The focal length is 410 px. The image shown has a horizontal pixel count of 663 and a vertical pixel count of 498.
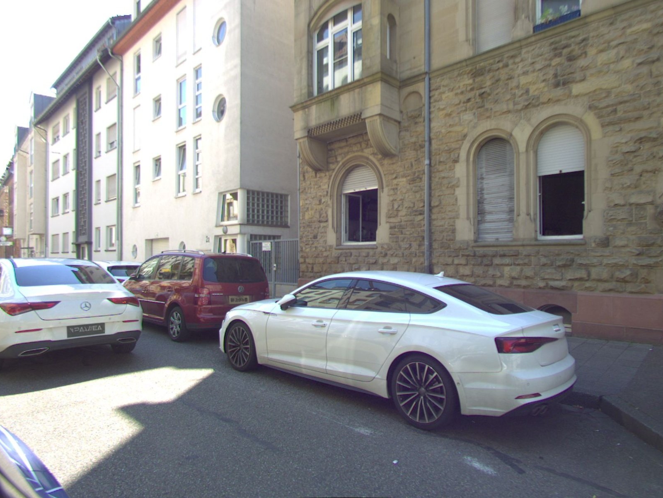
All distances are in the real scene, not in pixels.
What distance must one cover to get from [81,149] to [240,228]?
20159 mm

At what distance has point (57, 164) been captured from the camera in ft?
109

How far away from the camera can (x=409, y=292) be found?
4095 mm

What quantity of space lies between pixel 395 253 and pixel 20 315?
6.99 metres

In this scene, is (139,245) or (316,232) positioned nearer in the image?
(316,232)

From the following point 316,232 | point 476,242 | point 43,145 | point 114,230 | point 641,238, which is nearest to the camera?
point 641,238

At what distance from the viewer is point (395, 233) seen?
382 inches

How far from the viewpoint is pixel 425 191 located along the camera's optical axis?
9043mm

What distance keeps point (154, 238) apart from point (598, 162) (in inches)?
715

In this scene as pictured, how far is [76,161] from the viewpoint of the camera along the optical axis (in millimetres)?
29783

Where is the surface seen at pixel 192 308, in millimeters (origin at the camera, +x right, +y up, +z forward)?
(-2364, -977, 7152)

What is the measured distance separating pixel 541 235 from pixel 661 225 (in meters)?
1.84

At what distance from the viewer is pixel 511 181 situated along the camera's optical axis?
791cm

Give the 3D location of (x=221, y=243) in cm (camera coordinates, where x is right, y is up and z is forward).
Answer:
(-404, 19, 1553)

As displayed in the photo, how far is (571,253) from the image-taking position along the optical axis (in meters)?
7.00

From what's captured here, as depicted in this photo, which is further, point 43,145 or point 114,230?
point 43,145

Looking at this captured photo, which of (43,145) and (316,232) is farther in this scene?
(43,145)

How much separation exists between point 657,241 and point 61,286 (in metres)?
8.51

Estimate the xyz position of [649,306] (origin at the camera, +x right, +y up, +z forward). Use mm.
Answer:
(4882, -855, 6149)

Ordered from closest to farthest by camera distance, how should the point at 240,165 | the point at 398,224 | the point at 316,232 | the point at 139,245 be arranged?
the point at 398,224 < the point at 316,232 < the point at 240,165 < the point at 139,245

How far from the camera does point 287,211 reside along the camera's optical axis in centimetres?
1592

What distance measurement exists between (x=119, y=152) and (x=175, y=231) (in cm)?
832

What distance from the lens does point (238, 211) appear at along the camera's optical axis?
1724 cm
